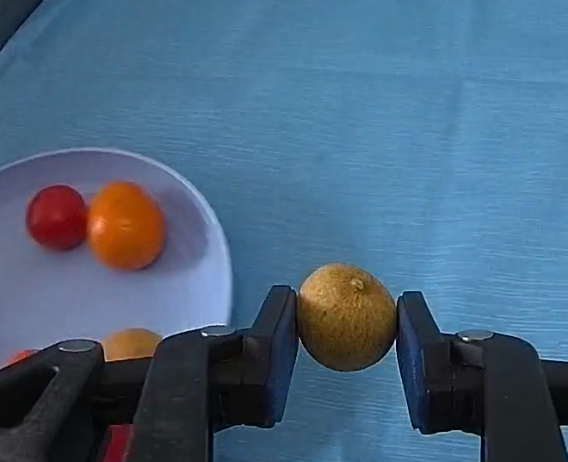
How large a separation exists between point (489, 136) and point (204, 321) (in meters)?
0.159

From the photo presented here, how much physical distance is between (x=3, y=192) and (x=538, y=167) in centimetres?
26.5

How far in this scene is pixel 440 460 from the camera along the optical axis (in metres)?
0.203

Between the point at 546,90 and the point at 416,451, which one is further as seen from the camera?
the point at 546,90

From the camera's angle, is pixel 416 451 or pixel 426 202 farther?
pixel 426 202

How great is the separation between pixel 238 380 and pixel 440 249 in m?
0.180

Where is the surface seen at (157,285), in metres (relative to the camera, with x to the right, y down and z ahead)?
(-0.054, 0.024, 0.271)

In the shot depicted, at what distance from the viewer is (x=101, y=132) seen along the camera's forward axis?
0.355 m

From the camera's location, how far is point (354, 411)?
0.224 metres

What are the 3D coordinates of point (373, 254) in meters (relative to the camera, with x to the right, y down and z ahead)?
(0.037, 0.010, 0.268)

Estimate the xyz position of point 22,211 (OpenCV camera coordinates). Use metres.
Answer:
(-0.134, -0.007, 0.313)

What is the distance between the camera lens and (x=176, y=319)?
25.5 centimetres

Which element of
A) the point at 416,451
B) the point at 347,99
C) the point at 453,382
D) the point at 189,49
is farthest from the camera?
the point at 189,49

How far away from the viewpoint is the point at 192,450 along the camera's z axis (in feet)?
0.232

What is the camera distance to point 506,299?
238mm

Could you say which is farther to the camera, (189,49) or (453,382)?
(189,49)

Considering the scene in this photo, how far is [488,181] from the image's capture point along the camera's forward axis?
10.96 inches

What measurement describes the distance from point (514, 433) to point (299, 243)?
21.2 cm

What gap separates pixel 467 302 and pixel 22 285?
19.9 centimetres

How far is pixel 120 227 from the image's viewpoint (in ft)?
0.890

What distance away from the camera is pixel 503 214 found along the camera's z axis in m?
0.265

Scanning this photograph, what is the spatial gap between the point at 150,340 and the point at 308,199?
0.101 m

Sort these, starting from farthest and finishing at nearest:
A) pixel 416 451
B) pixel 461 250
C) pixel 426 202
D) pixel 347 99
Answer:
pixel 347 99, pixel 426 202, pixel 461 250, pixel 416 451
